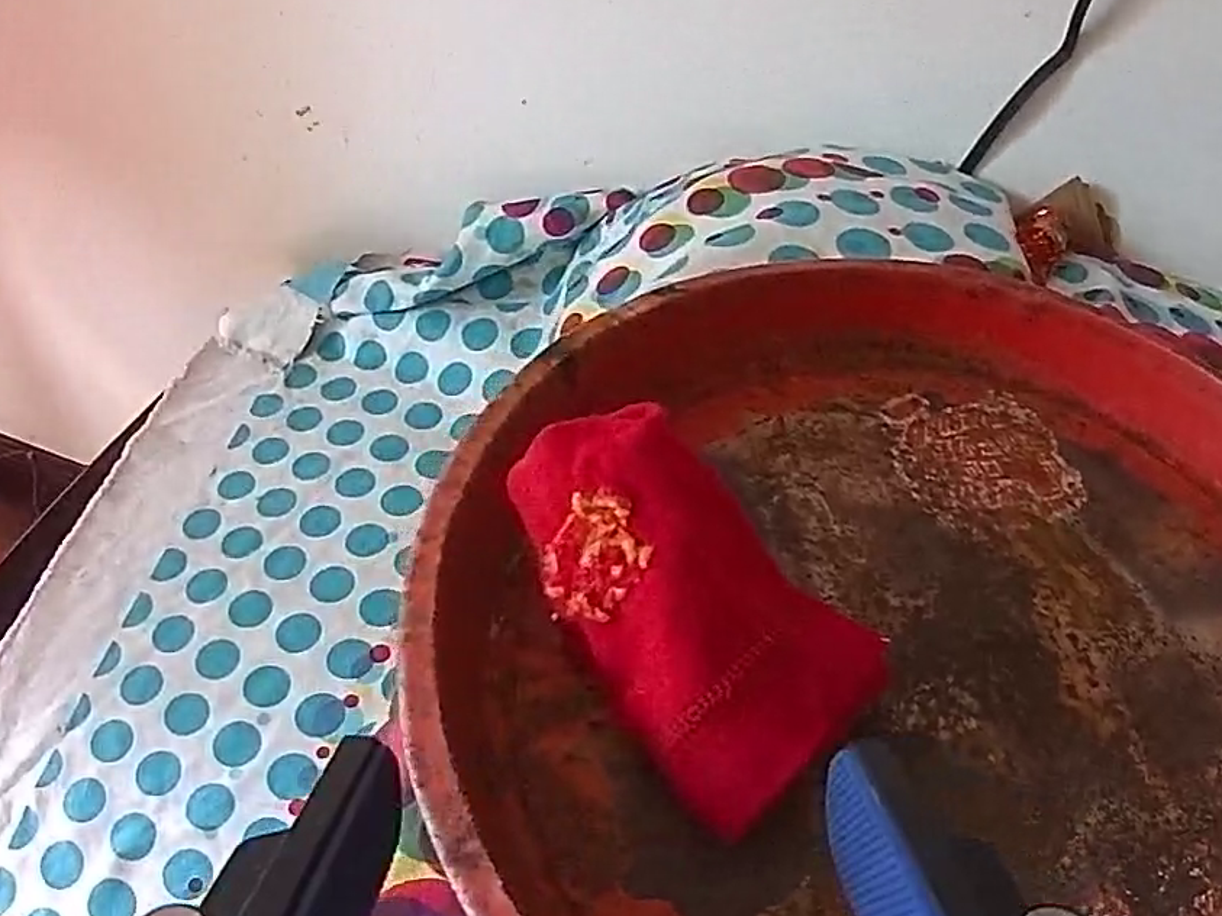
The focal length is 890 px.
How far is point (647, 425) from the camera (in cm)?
20.8
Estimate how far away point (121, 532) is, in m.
0.47
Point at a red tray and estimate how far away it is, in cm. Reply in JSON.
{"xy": [1160, 647], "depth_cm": 24.2}
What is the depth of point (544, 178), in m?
0.54
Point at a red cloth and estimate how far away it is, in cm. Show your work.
Position in the image: (725, 665)
Edges: (598, 674), (752, 527)
Apparent size = √((752 - 598)² + (674 - 527)²) = 213 px
Physical size ≈ 5.0 cm
Distance = focal length · physical size / apparent size = 890 · 5.0 / 213 = 20.9 cm
